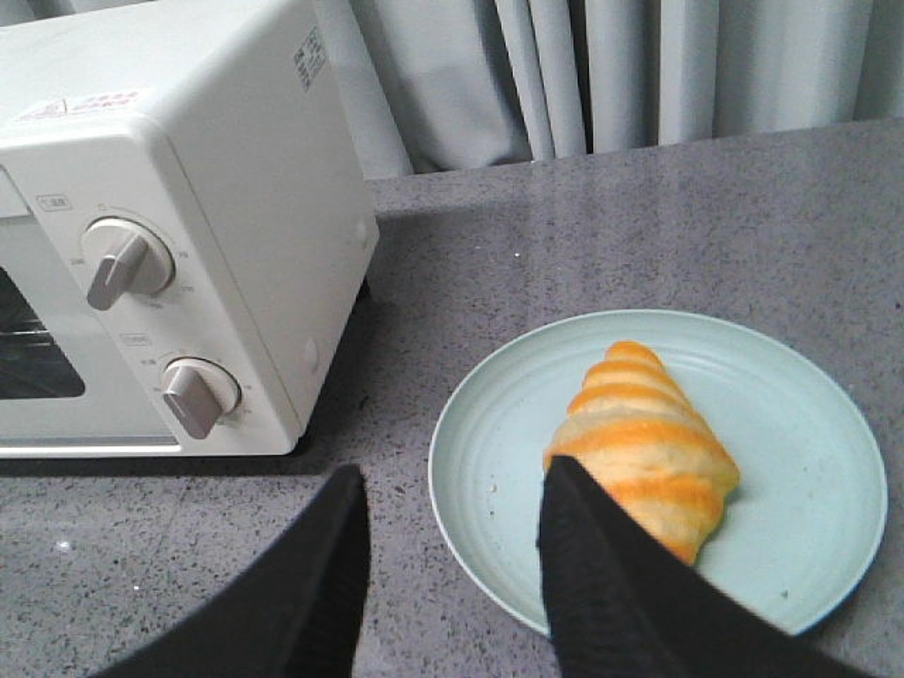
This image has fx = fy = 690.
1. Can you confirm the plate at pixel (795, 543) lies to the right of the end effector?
yes
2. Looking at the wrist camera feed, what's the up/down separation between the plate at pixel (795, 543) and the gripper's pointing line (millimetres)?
down 121mm
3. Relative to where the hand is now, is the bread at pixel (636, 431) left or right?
right
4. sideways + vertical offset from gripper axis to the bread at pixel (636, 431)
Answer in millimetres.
right 78mm, down 76mm
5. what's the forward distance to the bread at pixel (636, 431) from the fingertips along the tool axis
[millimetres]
162mm
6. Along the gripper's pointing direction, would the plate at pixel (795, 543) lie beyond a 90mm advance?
yes
